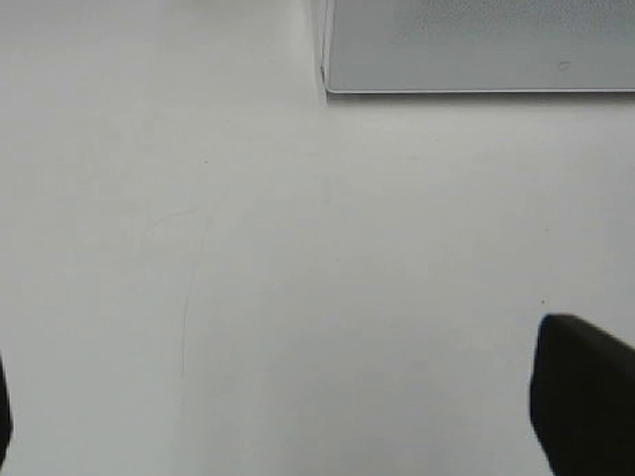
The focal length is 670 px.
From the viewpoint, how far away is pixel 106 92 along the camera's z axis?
1.775 ft

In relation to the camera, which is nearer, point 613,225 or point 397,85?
point 613,225

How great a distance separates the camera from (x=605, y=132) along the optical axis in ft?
1.73

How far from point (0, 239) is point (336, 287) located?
0.23 metres

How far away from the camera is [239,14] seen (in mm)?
617

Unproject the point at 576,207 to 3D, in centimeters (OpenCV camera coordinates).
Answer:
(17.7, -2.1, 48.0)

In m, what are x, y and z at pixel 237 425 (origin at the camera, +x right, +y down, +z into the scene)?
(-0.043, 0.102, 0.369)

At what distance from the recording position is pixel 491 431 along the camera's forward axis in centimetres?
37.6

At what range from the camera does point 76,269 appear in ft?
1.41

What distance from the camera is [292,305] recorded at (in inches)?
16.52

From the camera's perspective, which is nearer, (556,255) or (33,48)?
(556,255)

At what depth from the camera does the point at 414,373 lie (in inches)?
15.56

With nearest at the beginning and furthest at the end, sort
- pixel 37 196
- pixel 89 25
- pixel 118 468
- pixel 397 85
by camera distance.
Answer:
pixel 118 468 → pixel 37 196 → pixel 397 85 → pixel 89 25

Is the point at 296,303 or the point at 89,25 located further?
the point at 89,25

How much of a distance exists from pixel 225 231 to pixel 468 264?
161mm

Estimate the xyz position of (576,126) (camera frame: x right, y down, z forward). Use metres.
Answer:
(0.197, -0.085, 0.532)

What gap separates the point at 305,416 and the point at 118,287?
0.472 feet

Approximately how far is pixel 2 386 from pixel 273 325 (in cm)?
29.4

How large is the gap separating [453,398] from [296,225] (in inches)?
5.96

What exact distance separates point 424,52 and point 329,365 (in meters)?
0.25

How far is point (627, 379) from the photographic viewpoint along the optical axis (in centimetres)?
9.8

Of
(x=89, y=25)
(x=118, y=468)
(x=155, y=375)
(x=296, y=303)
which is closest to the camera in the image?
(x=118, y=468)

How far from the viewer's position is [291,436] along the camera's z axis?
0.37m
